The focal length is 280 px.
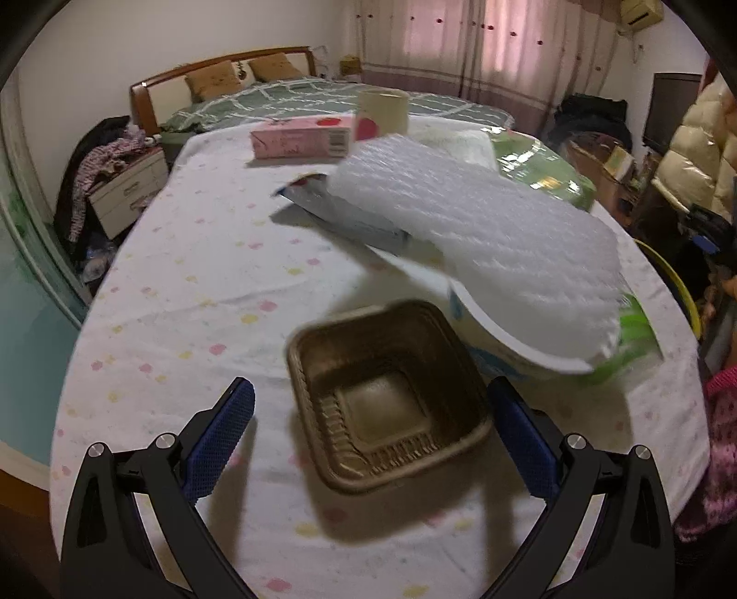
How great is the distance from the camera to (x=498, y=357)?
4.04 inches

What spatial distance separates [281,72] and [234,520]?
287.4 centimetres

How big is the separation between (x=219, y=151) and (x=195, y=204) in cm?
14.6

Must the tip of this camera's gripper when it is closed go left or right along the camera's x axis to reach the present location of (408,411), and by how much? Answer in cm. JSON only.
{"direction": "right", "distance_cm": 1.9}

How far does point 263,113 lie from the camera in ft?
4.04

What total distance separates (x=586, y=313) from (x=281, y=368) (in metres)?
0.14

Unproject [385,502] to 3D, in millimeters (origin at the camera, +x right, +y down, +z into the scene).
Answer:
(8, 81, 94)

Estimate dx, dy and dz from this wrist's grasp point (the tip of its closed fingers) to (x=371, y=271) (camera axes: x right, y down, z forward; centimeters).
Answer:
(0.4, -5.5, 4.8)

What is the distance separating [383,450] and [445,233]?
93 mm

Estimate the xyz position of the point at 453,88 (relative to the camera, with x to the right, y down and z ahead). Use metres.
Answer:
(0.907, -2.251, 2.225)

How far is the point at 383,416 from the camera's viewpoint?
4.66 inches

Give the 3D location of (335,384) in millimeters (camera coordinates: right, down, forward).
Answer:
(-14, 37, 125)

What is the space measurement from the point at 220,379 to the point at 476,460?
12.8cm

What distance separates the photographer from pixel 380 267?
7.09 inches

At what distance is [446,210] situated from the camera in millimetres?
112

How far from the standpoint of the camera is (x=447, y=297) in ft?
0.55

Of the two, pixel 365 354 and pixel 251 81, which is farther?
pixel 251 81

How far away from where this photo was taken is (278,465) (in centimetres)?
10.2

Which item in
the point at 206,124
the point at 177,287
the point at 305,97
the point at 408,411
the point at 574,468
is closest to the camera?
the point at 574,468

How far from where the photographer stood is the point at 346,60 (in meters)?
2.48

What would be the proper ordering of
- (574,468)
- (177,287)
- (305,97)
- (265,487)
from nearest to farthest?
(574,468) < (265,487) < (177,287) < (305,97)

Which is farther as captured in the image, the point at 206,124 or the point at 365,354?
the point at 206,124

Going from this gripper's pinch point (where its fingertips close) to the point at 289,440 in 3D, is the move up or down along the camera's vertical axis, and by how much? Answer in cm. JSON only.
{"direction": "down", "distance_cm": 2.5}

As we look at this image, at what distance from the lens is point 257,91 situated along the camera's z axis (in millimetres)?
1576

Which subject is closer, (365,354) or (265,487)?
(265,487)

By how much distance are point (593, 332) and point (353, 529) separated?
0.397 feet

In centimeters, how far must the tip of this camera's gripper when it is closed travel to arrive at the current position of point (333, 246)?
9.9
